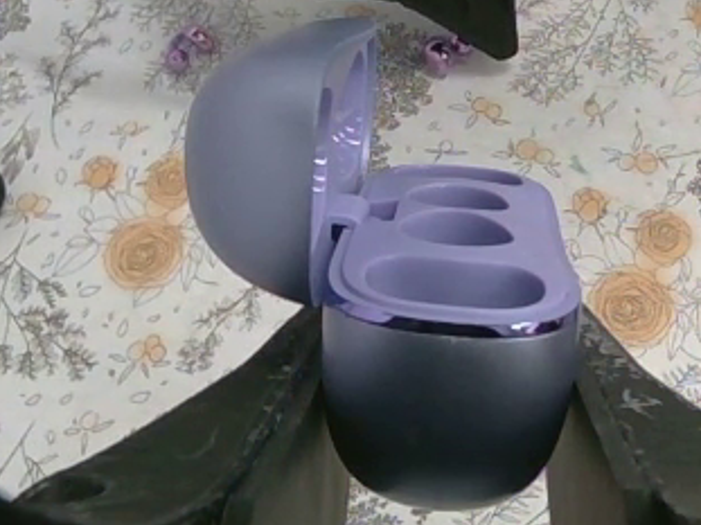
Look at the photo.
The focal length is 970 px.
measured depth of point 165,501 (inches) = 2.9
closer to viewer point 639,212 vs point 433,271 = point 433,271
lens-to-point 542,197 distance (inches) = 5.0
